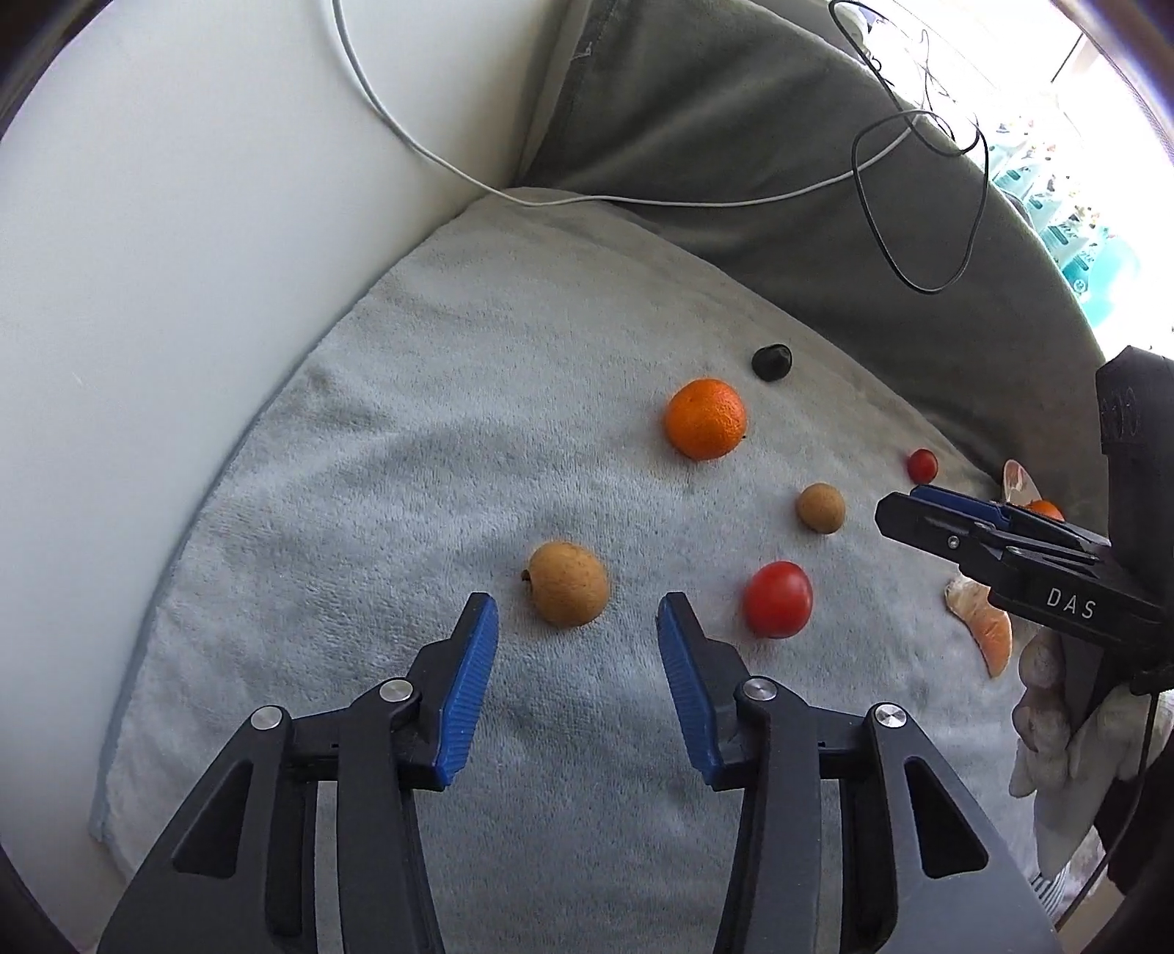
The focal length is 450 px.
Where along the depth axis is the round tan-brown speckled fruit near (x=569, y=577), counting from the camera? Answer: The estimated depth of the round tan-brown speckled fruit near (x=569, y=577) from the camera is 14.3 cm.
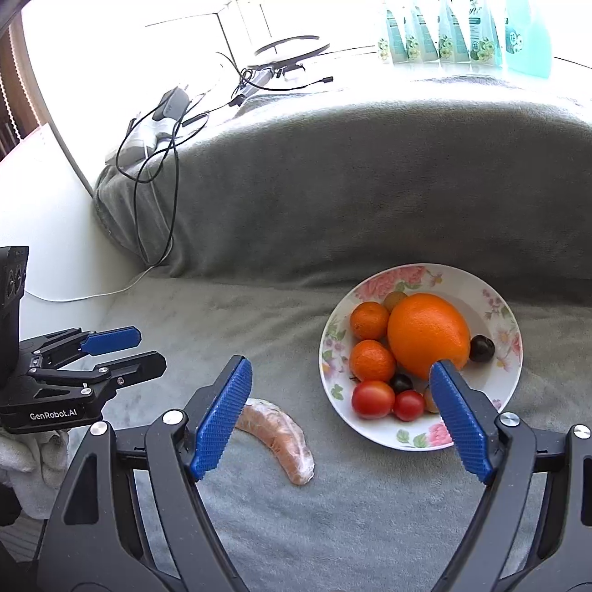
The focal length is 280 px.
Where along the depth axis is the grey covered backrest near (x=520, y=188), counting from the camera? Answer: The estimated depth of the grey covered backrest near (x=520, y=188) from the camera is 18.5 cm.
